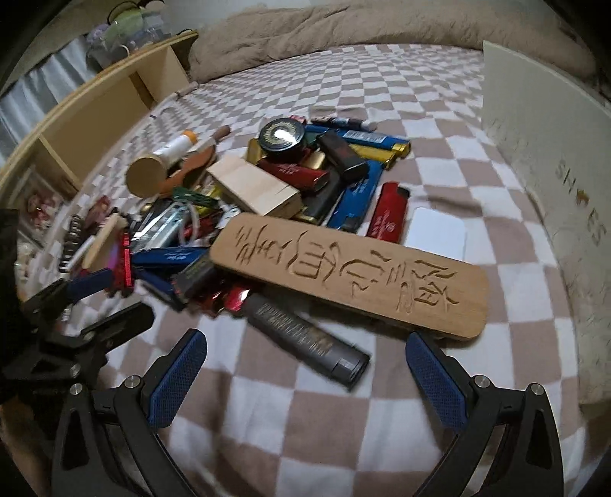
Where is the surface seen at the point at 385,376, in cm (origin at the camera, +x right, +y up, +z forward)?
(3.8, -5.5, 10.1)

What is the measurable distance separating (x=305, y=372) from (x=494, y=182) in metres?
0.201

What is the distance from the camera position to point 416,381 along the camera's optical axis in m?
0.094

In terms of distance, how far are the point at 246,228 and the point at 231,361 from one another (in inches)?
3.33

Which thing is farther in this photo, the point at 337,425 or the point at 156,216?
the point at 156,216

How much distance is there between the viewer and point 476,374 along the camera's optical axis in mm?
84

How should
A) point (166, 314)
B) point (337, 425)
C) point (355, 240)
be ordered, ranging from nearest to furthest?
1. point (337, 425)
2. point (355, 240)
3. point (166, 314)

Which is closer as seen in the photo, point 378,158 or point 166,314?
point 166,314

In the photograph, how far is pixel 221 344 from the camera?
0.444 feet

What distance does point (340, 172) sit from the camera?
177 millimetres

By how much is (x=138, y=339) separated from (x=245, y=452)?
0.129 m

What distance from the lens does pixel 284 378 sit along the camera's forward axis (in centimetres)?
11.3

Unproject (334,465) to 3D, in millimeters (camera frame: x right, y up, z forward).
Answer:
(13, -94, 80)

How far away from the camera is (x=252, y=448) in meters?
0.092

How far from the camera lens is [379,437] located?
84 mm

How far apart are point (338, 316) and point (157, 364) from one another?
0.094 metres

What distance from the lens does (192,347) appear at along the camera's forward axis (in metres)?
0.091

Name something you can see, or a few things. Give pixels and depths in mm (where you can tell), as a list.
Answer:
- carved plank (349,268): 122 mm
- box (554,161)
